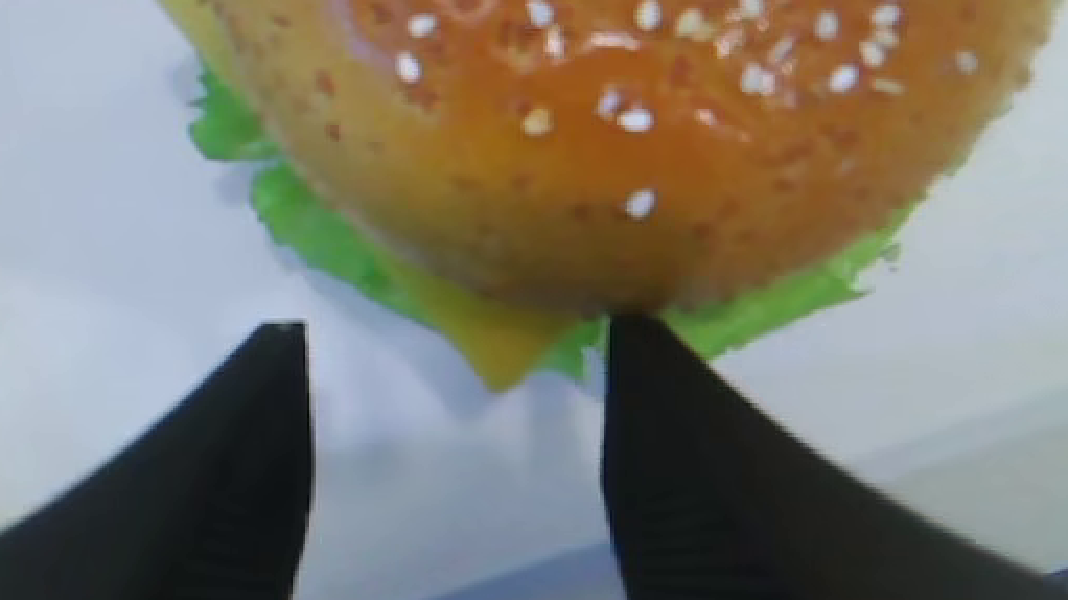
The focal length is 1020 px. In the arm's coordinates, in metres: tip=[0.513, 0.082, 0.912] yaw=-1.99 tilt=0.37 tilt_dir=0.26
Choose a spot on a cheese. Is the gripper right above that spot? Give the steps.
Cheese: pixel (496, 337)
Going straight down, the gripper lands at: (492, 373)
Gap right in the picture ≈ 0.001 m
Gap up in the picture ≈ 0.005 m
Picture right, in the arm's axes = (cos(yaw), sin(yaw)) = (cos(-1.99), sin(-1.99)) = (-0.407, -0.913)
Picture up, in the arm's axes = (-sin(yaw), cos(yaw)) = (0.913, -0.407)
Move = gap right · picture right + gap up · picture up = 0.001 · (-0.407, -0.913) + 0.005 · (0.913, -0.407) = (0.004, -0.003) m
Target = tip + move = (0.513, 0.082) + (0.004, -0.003) = (0.517, 0.079) m
Length of the move = √(0.004² + (-0.003)²) = 0.005 m
Lined up (within 0.02 m)? 0.005 < 0.02, so yes
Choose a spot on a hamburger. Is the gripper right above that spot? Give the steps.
Hamburger: pixel (640, 15)
Going straight down, the gripper lands at: (492, 373)
Gap right in the picture ≈ 0.022 m
Gap up in the picture ≈ 0.046 m
Picture right, in the arm's axes = (cos(yaw), sin(yaw)) = (cos(-1.99), sin(-1.99)) = (-0.407, -0.913)
Picture up, in the arm's axes = (-sin(yaw), cos(yaw)) = (0.913, -0.407)
Move = gap right · picture right + gap up · picture up = 0.022 · (-0.407, -0.913) + 0.046 · (0.913, -0.407) = (0.033, -0.039) m
Target = tip + move = (0.513, 0.082) + (0.033, -0.039) = (0.546, 0.043) m
Length of the move = √(0.033² + (-0.039)²) = 0.051 m
Lined up (within 0.02 m)? 0.051 ≥ 0.02, so no
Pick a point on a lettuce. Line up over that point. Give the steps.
Lettuce: pixel (304, 226)
Going straight down, the gripper lands at: (492, 373)
Gap right in the picture ≈ -0.031 m
Gap up in the picture ≈ 0.019 m
Picture right, in the arm's axes = (cos(yaw), sin(yaw)) = (cos(-1.99), sin(-1.99)) = (-0.407, -0.913)
Picture up, in the arm's axes = (-sin(yaw), cos(yaw)) = (0.913, -0.407)
Move = gap right · picture right + gap up · picture up = -0.031 · (-0.407, -0.913) + 0.019 · (0.913, -0.407) = (0.030, 0.021) m
Target = tip + move = (0.513, 0.082) + (0.030, 0.021) = (0.543, 0.103) m
Length of the move = √(0.030² + 0.021²) = 0.037 m
Already lined up (within 0.02 m)? 0.037 ≥ 0.02, so no
